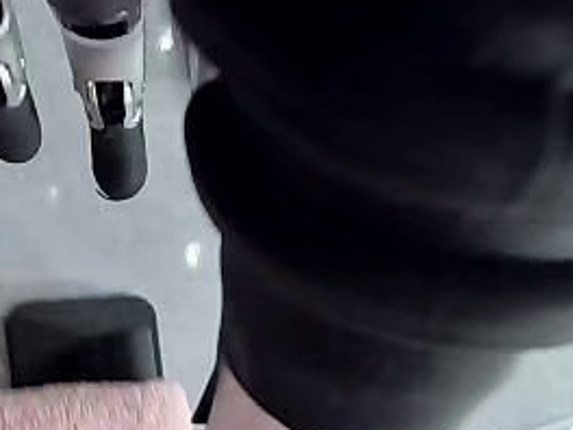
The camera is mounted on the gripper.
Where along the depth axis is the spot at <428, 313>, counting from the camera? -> The camera is 6.7cm from the spot at <428, 313>.
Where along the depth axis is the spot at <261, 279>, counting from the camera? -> The camera is 7.2cm from the spot at <261, 279>.
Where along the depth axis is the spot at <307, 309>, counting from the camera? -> The camera is 7.1cm from the spot at <307, 309>.
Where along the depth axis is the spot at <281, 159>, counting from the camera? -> The camera is 6.5cm from the spot at <281, 159>.
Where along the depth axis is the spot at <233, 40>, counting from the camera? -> The camera is 6.2cm from the spot at <233, 40>.
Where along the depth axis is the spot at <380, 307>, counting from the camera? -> The camera is 6.7cm from the spot at <380, 307>.
